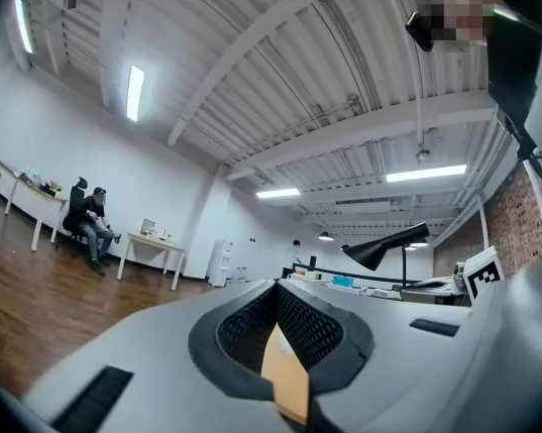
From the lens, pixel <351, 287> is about 234 centimetres away.
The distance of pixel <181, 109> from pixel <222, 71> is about 141 centimetres.
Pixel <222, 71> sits 118 centimetres from the camera.
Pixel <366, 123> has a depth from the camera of 145 centimetres.
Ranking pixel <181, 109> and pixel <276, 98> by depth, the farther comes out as pixel <181, 109>.
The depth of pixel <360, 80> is 112 centimetres.
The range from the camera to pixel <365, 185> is 302 centimetres.
